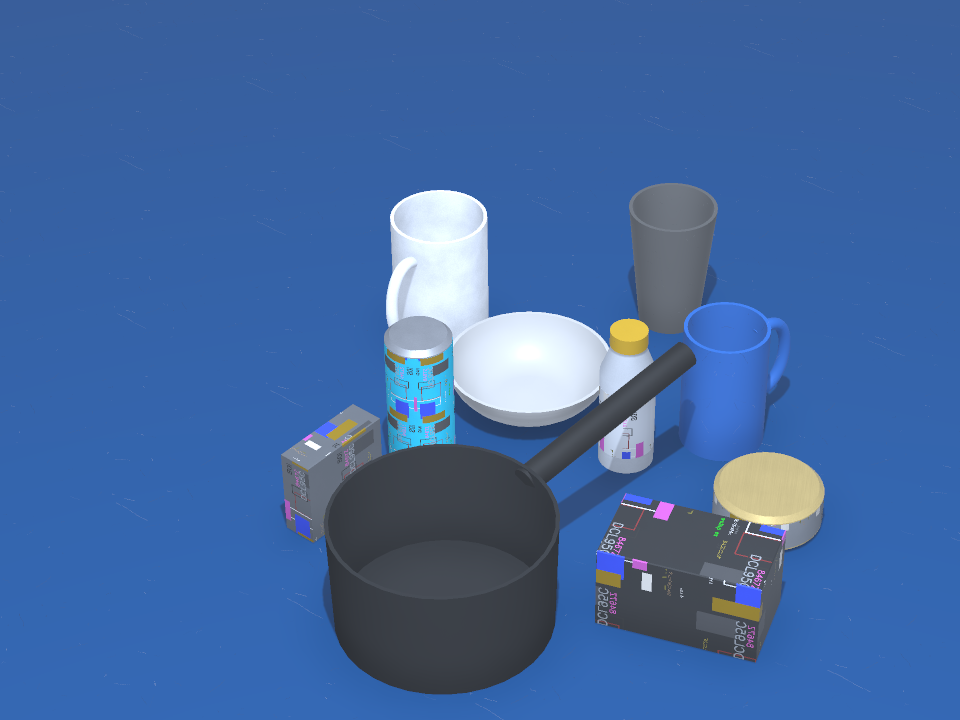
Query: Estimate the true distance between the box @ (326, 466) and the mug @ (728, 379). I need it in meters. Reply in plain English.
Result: A string stretched from the box @ (326, 466) to the mug @ (728, 379) would measure 0.32 meters.
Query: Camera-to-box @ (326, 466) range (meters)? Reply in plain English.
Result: The camera sees the box @ (326, 466) at a depth of 1.79 meters.
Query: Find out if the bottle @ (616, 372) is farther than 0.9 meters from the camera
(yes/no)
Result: Yes.
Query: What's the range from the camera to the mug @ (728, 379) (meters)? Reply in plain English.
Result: From where the picture was taken, the mug @ (728, 379) is about 1.84 meters away.
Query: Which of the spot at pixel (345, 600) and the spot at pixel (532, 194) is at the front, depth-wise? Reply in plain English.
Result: Of the spot at pixel (532, 194) and the spot at pixel (345, 600), the one nearer the lens is the spot at pixel (345, 600).
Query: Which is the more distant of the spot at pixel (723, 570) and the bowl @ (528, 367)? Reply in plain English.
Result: Ranking the spot at pixel (723, 570) and the bowl @ (528, 367) by depth, the farther comes out as the bowl @ (528, 367).
